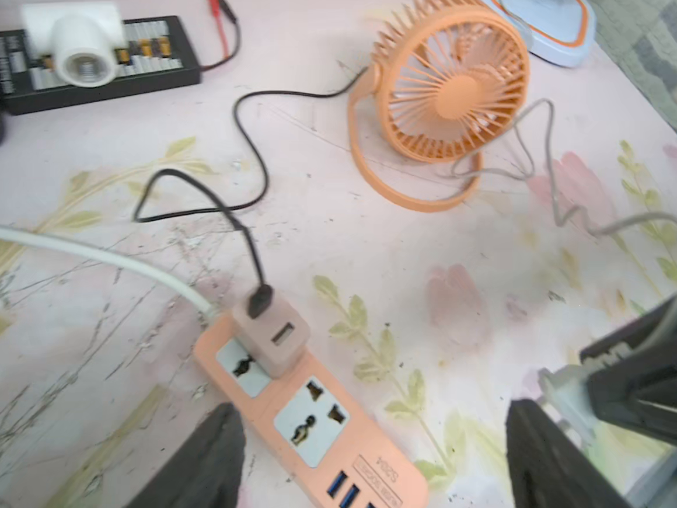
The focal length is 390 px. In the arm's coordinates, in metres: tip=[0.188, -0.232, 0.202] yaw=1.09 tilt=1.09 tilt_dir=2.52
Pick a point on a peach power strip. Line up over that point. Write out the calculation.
Peach power strip: at (330, 444)
Going straight down, the gripper lands at: (300, 462)
Offset right in the image ~ 0.016 m
Offset up in the image ~ 0.008 m
Image right, in the arm's axes = (cos(yaw), sin(yaw)) = (cos(1.09), sin(1.09)) = (0.462, 0.887)
Image up, in the arm's axes = (-sin(yaw), cos(yaw)) = (-0.887, 0.462)
Move = offset right * image right + offset up * image up = 0.016 * (0.462, 0.887) + 0.008 * (-0.887, 0.462) = (0.000, 0.018) m
New position = tip + move = (0.188, -0.232) + (0.000, 0.018) = (0.188, -0.214) m
Length of the move = sqrt(0.000**2 + 0.018**2) = 0.018 m
Already lined up (within 0.02 m)? 0.018 < 0.02, so yes
